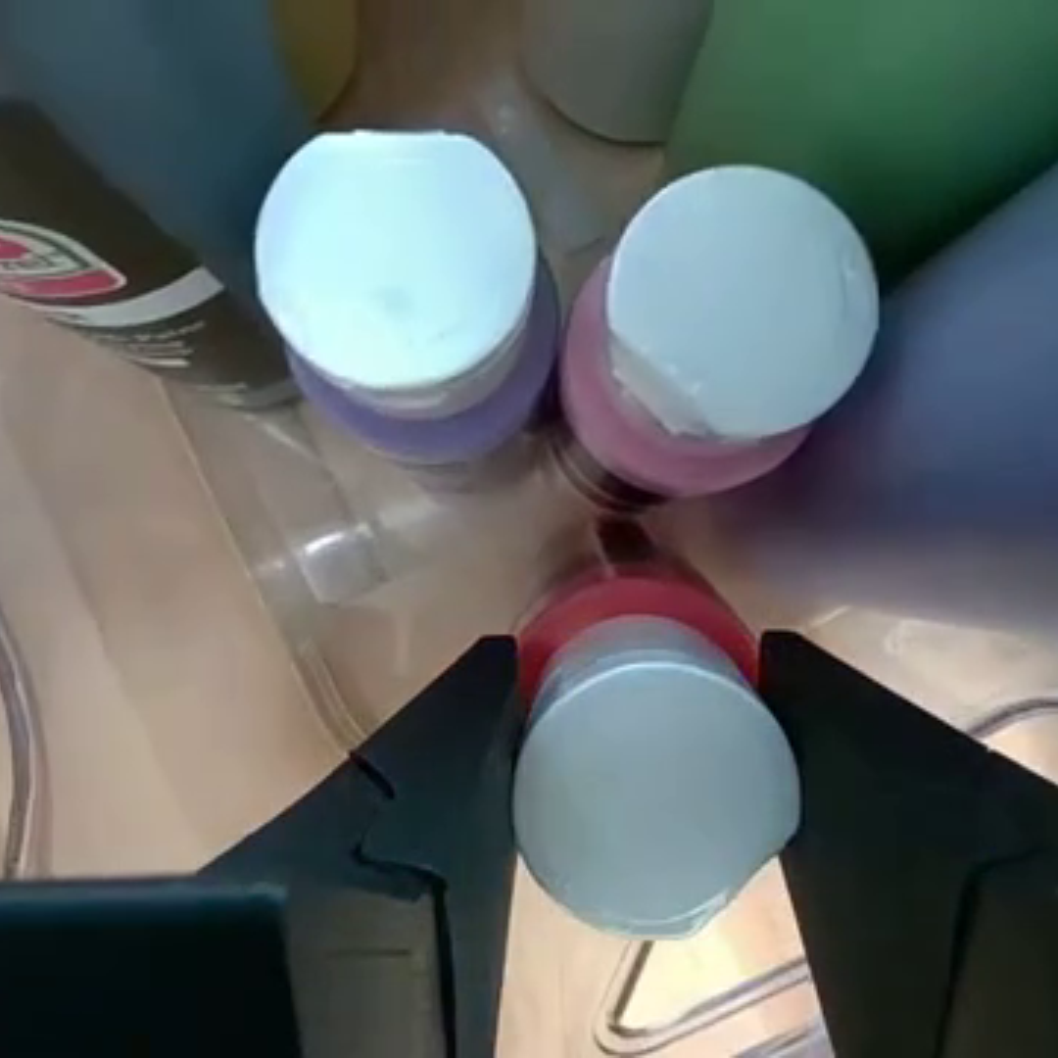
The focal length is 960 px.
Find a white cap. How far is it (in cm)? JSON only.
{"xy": [739, 289], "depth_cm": 9.2}
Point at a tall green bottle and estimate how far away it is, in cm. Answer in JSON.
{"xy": [915, 101], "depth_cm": 8.8}
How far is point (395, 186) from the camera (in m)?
0.088
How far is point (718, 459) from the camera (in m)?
0.101
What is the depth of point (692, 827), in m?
0.084
